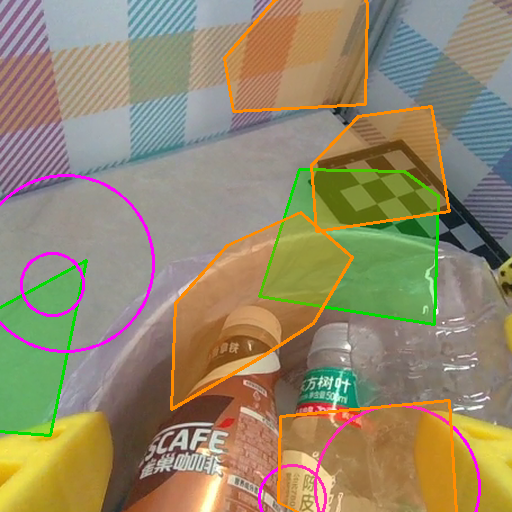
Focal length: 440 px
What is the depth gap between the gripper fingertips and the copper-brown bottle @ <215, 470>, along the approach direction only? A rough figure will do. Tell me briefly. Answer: Still 36 millimetres.
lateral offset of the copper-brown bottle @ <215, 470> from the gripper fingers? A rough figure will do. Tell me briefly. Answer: Just about 16 millimetres left.
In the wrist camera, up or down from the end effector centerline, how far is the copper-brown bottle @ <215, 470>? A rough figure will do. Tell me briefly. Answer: Looks like 55 millimetres down.
